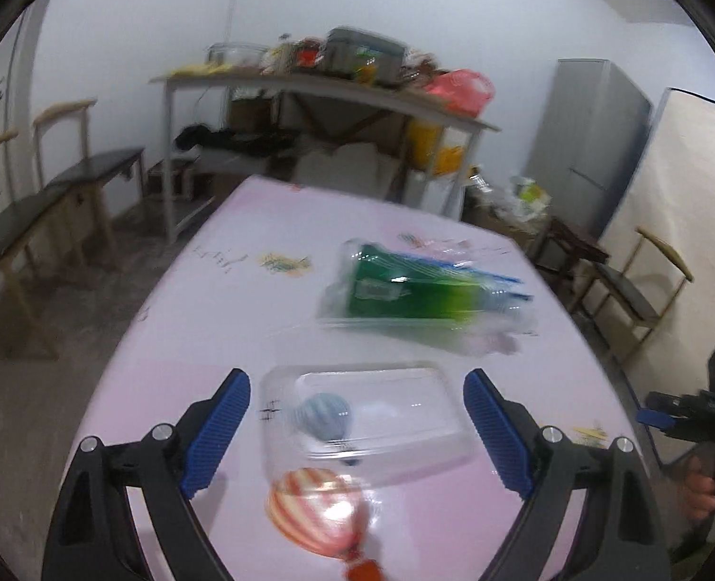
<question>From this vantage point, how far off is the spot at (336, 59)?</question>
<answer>approx. 68.2 centimeters</answer>
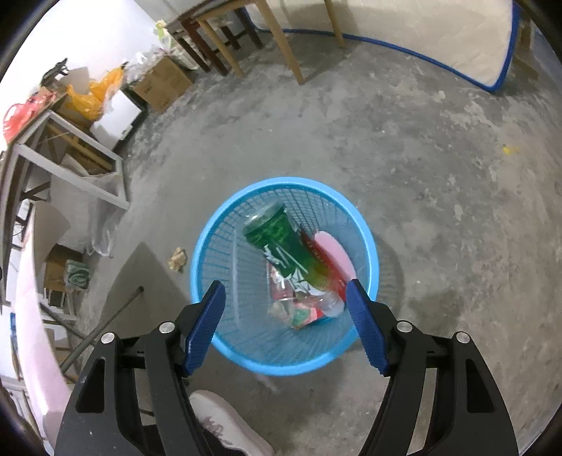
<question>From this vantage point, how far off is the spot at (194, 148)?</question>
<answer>approx. 72.1 centimeters</answer>
